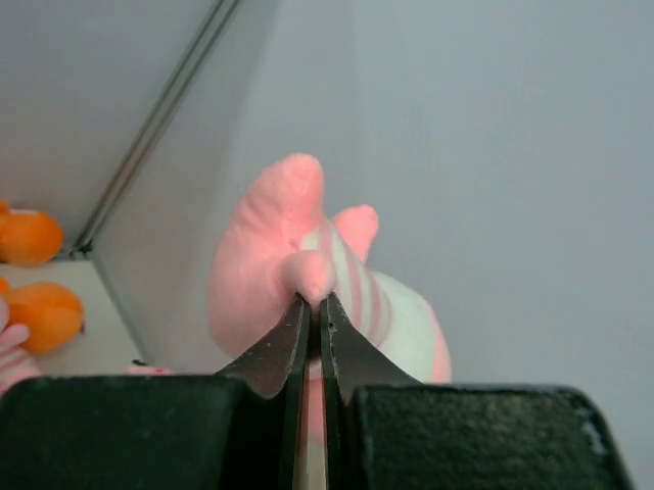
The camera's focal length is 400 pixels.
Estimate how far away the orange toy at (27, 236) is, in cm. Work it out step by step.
Real span ≈ 10.6 cm
Opposite edges: (20, 266), (34, 211)
Span in pixels = √((34 - 20)² + (266 - 211)²) = 57 px
Depth = focal length · real span / span in pixels = 400 · 10.6 / 57 = 74.4 cm
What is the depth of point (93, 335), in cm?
76.1
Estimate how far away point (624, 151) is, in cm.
41.5
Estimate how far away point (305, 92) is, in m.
0.633
